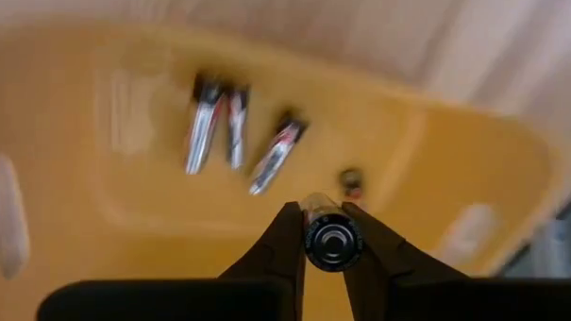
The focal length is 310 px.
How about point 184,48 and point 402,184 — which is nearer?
point 184,48

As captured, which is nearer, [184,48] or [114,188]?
[184,48]

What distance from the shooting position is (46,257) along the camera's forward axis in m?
0.189

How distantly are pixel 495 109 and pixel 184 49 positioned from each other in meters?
0.201

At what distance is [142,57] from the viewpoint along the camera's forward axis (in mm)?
138

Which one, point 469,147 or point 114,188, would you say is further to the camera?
point 469,147

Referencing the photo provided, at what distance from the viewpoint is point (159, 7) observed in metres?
0.129

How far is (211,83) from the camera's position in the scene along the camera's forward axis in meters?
0.151

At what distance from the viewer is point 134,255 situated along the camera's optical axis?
0.204 metres

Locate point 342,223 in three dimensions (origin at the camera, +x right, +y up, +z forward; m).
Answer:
(0.014, -0.015, 0.074)

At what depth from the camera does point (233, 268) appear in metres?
0.063

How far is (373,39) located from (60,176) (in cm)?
17.8

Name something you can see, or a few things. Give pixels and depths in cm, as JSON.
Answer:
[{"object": "yellow tray", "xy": [103, 126], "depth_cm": 15.1}, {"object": "small silvery battery", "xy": [332, 241], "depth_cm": 7.4}]

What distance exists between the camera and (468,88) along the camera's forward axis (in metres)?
0.189

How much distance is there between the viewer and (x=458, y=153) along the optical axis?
0.718 feet

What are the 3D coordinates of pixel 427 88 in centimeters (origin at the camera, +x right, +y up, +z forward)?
(8.5, 4.3, 18.2)

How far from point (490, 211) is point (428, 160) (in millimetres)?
112
